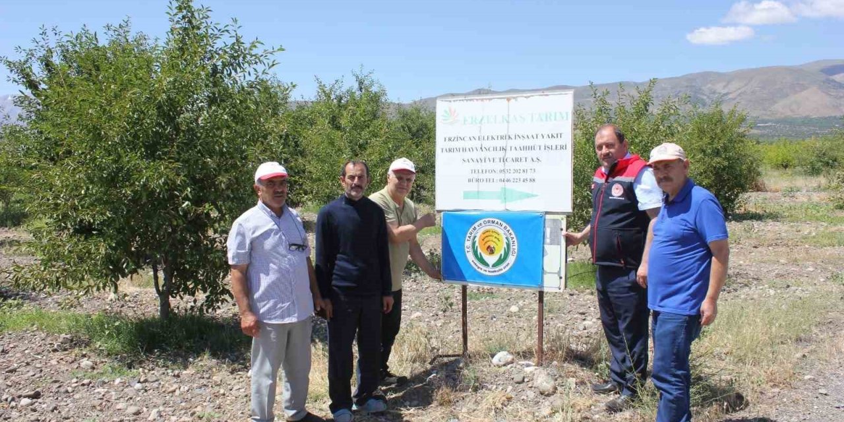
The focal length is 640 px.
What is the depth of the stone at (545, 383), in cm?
521.5
